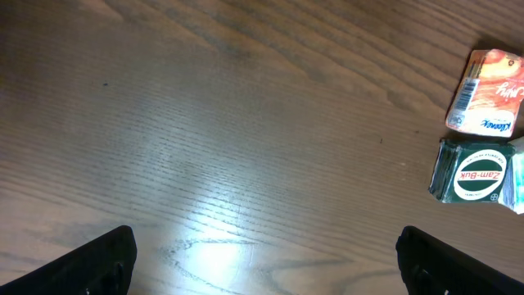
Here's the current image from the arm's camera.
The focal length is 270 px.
Prompt: What is the separation between the fingertips and the orange pack? Reply in plain English.
Response: It measures 10.1 inches.

Prompt: Relative to my fingertips, how far to the side is the packet at (472, 162)? Reply in plain English.
Response: Just about 8.1 inches right.

Prompt: How far does the TCP still need to travel forward to reach the level of the packet at (472, 162)? Reply in plain English.
Response: 6.1 inches or so.

